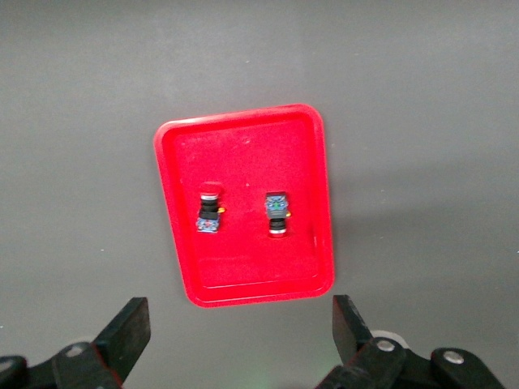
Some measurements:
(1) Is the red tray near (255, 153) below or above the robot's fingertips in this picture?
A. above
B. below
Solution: A
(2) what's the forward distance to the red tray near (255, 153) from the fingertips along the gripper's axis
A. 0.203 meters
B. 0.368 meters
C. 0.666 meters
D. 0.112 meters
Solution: B
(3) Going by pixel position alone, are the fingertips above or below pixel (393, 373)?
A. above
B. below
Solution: A
